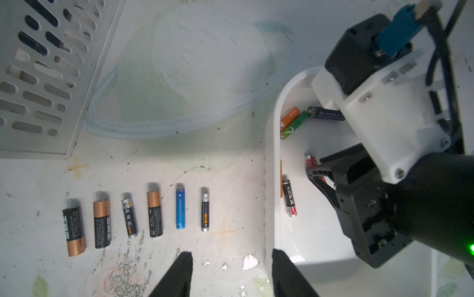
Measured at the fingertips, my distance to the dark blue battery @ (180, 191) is 4.5 inches.
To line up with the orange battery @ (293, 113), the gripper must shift right.
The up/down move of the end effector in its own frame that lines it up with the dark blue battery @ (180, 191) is 1.3 inches down.
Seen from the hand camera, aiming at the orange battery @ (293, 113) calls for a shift up.
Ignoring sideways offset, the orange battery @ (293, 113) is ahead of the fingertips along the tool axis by 5.6 inches.
